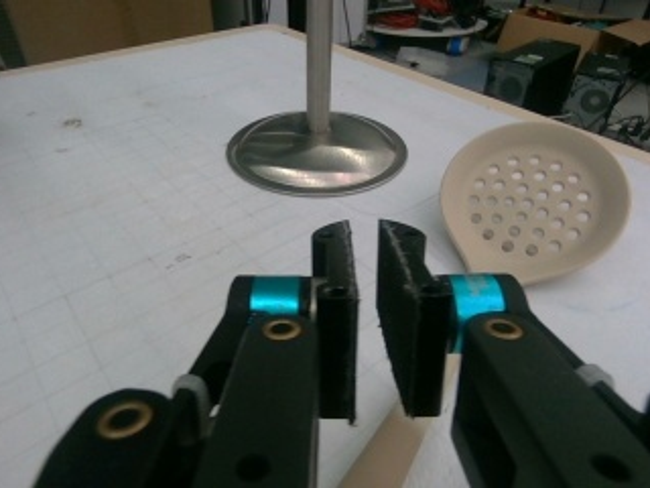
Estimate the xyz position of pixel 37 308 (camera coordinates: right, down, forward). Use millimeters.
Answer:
(-150, 33, 227)

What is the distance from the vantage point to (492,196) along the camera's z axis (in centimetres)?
26.5

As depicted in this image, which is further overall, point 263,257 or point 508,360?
point 263,257

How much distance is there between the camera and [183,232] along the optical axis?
277 millimetres

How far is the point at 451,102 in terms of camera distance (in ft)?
1.488

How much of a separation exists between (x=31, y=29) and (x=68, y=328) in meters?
1.868

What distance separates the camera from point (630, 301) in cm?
23.8

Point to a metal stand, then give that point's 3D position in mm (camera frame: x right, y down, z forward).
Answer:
(317, 151), at (-6, -73, 348)

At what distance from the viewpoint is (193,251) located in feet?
0.865

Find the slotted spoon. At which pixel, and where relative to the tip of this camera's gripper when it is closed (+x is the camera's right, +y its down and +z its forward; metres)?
(539, 200), offset (0.118, -0.032, 0.147)

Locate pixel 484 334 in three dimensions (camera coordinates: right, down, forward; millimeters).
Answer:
(23, 13, 63)

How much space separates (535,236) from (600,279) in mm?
43

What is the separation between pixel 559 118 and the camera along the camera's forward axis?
1565 mm

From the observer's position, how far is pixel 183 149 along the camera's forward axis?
14.34 inches

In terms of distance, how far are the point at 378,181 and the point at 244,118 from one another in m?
0.164

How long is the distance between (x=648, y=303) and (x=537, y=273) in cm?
6.1

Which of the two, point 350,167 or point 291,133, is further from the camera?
point 291,133

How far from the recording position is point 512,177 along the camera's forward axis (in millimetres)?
268

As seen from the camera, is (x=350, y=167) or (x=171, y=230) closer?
(x=171, y=230)
